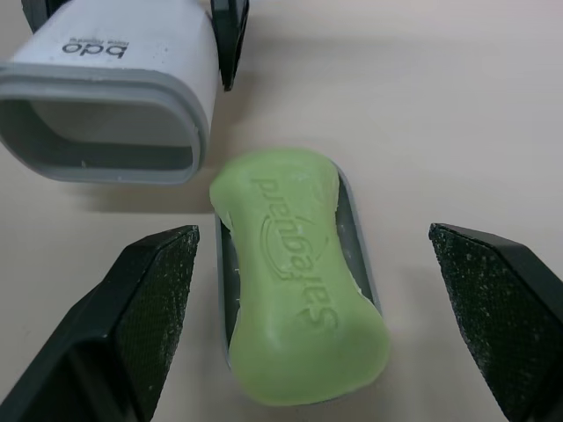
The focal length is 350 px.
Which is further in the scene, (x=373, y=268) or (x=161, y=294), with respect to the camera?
(x=373, y=268)

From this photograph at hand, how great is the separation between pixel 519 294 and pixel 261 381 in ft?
0.206

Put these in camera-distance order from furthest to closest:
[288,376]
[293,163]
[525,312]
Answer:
[293,163], [288,376], [525,312]

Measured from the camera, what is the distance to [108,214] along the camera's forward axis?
13.6cm

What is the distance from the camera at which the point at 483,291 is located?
7.5cm

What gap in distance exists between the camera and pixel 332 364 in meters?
0.090

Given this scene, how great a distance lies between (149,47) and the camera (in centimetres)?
10.8

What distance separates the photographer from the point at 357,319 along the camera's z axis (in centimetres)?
9.5

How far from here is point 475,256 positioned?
79 millimetres

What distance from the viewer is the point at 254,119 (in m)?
0.164

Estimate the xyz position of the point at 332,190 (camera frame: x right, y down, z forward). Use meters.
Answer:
(0.018, -0.008, 0.121)

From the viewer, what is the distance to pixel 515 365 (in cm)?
6.5

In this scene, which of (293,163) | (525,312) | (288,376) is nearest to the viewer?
(525,312)

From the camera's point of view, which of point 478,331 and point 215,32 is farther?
point 215,32

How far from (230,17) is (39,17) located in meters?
0.072

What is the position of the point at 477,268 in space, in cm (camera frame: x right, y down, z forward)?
(4.4, 1.3, 7.8)

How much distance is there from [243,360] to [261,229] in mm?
38

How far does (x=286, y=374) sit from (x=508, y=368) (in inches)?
1.95

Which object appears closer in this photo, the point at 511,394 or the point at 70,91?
the point at 511,394

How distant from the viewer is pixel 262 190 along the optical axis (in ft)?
0.376

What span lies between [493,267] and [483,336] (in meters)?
0.017

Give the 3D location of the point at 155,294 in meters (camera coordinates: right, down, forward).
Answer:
(-0.026, 0.017, 0.069)
